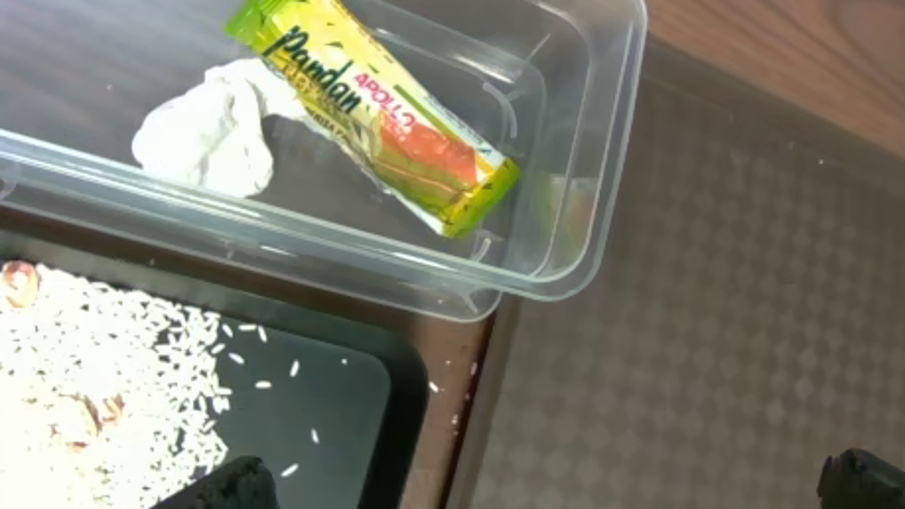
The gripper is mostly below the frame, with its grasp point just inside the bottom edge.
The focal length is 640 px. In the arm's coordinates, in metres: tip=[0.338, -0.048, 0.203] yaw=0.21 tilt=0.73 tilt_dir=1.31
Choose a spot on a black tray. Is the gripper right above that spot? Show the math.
Black tray: at (357, 399)
Going straight down, the gripper lands at: (365, 413)
Error right in the picture ≈ -0.004 m
Error up in the picture ≈ 0.007 m
Picture right, in the arm's axes = (cos(yaw), sin(yaw)) = (cos(0.21), sin(0.21)) = (0.978, 0.208)
Picture up, in the arm's axes = (-sin(yaw), cos(yaw)) = (-0.208, 0.978)
Move = error right * picture right + error up * picture up = -0.004 * (0.978, 0.208) + 0.007 * (-0.208, 0.978) = (-0.005, 0.006) m
New position = tip + move = (0.338, -0.048) + (-0.005, 0.006) = (0.333, -0.042) m
Distance to move = sqrt((-0.005)^2 + 0.006^2) = 0.008 m
Lined up (within 0.02 m)? 0.008 < 0.02, so yes
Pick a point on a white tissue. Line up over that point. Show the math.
White tissue: at (200, 148)
Going straight down, the gripper lands at: (365, 413)
Error right in the picture ≈ -0.073 m
Error up in the picture ≈ 0.103 m
Picture right, in the arm's axes = (cos(yaw), sin(yaw)) = (cos(0.21), sin(0.21)) = (0.978, 0.208)
Picture up, in the arm's axes = (-sin(yaw), cos(yaw)) = (-0.208, 0.978)
Move = error right * picture right + error up * picture up = -0.073 * (0.978, 0.208) + 0.103 * (-0.208, 0.978) = (-0.093, 0.086) m
New position = tip + move = (0.338, -0.048) + (-0.093, 0.086) = (0.245, 0.038) m
Distance to move = sqrt((-0.093)^2 + 0.086^2) = 0.127 m
Lined up already (within 0.02 m)? 0.127 >= 0.02, so no
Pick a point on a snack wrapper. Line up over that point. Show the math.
Snack wrapper: at (415, 148)
Going straight down, the gripper lands at: (365, 413)
Error right in the picture ≈ 0.013 m
Error up in the picture ≈ 0.121 m
Picture right, in the arm's axes = (cos(yaw), sin(yaw)) = (cos(0.21), sin(0.21)) = (0.978, 0.208)
Picture up, in the arm's axes = (-sin(yaw), cos(yaw)) = (-0.208, 0.978)
Move = error right * picture right + error up * picture up = 0.013 * (0.978, 0.208) + 0.121 * (-0.208, 0.978) = (-0.012, 0.121) m
New position = tip + move = (0.338, -0.048) + (-0.012, 0.121) = (0.326, 0.073) m
Distance to move = sqrt((-0.012)^2 + 0.121^2) = 0.122 m
Lined up already (within 0.02 m)? 0.122 >= 0.02, so no
